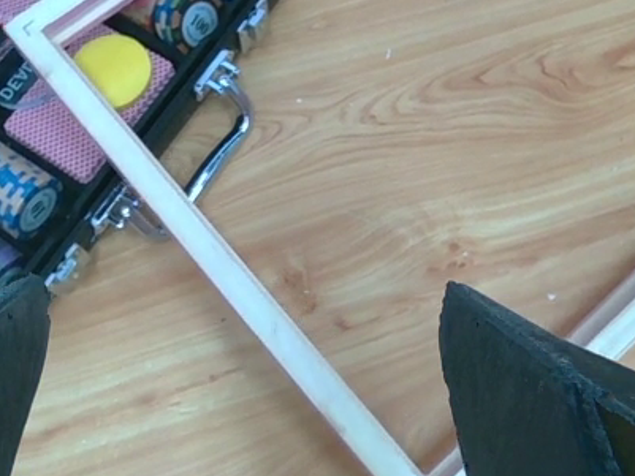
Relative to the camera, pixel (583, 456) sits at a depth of 9 centimeters.
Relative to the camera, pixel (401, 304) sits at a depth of 39 centimeters.
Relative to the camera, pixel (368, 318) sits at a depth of 39 centimeters.
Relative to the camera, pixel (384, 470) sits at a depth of 33 centimeters.
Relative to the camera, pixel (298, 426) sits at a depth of 37 centimeters.
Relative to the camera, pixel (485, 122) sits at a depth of 42 centimeters.
